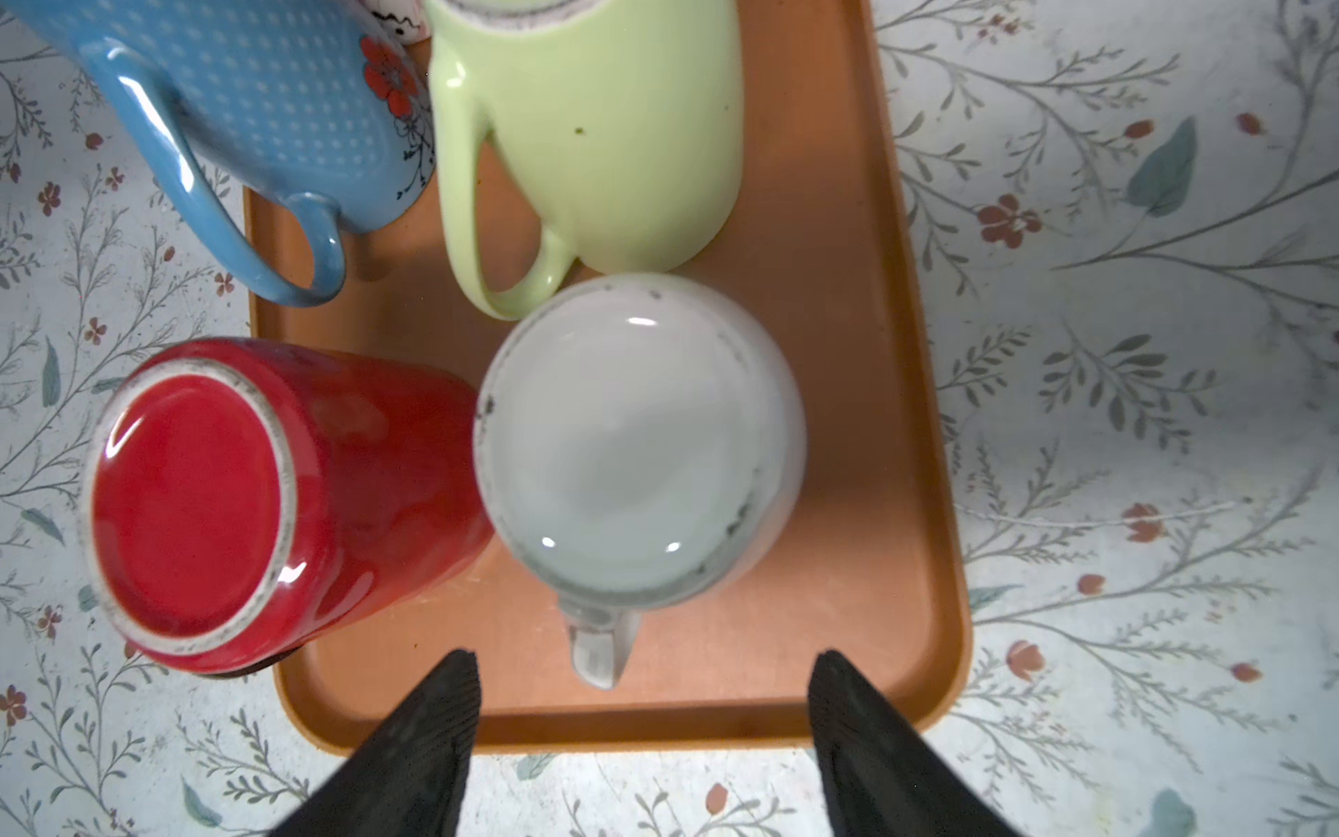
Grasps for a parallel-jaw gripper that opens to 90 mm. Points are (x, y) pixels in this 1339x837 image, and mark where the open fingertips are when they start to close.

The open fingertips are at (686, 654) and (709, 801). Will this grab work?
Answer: Yes

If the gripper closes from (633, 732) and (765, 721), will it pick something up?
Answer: No

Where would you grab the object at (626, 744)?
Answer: [[635, 686], [644, 773]]

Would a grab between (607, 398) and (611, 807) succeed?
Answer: No

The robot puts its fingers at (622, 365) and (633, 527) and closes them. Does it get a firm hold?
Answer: No

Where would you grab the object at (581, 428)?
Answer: [[651, 263], [662, 624]]

